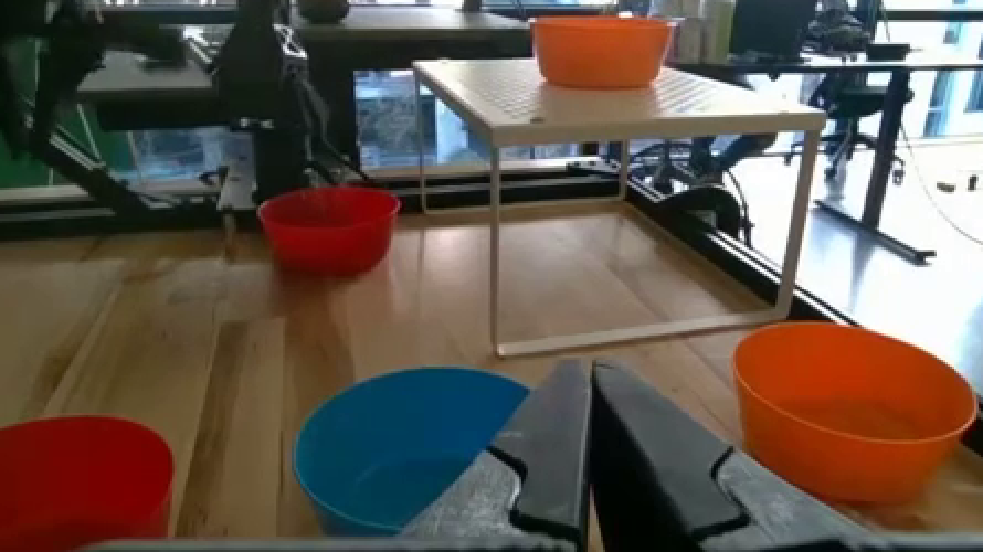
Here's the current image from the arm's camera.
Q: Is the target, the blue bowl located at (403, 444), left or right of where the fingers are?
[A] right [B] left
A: B
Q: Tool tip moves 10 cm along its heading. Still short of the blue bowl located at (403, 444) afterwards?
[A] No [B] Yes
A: B
